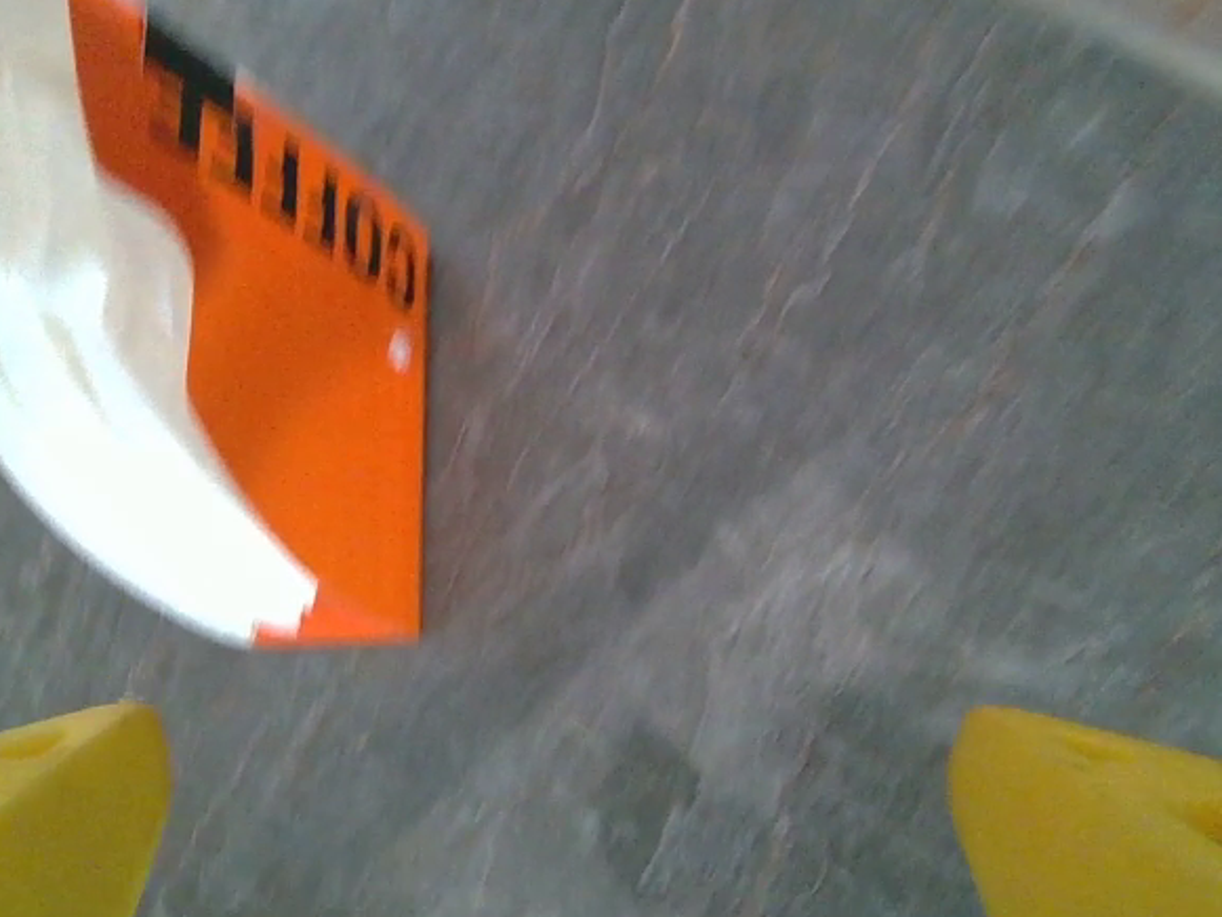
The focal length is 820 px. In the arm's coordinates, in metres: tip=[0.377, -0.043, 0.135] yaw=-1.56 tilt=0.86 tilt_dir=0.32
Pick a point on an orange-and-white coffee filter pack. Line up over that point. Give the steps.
Orange-and-white coffee filter pack: pixel (192, 360)
Spot straight below the gripper: (725, 743)
Offset right in the image ≈ -0.087 m
Offset up in the image ≈ 0.072 m
Image right, in the arm's axes = (cos(yaw), sin(yaw)) = (cos(-1.56), sin(-1.56)) = (0.011, -1.000)
Image up, in the arm's axes = (-sin(yaw), cos(yaw)) = (1.000, 0.011)
Move = offset right × image right + offset up × image up = -0.087 × (0.011, -1.000) + 0.072 × (1.000, 0.011) = (0.071, 0.088) m
Target = tip + move = (0.377, -0.043) + (0.071, 0.088) = (0.448, 0.045) m
Length of the move = √(0.071² + 0.088²) = 0.113 m
Lined up before moving (within 0.02 m)? 0.113 ≥ 0.02, so no
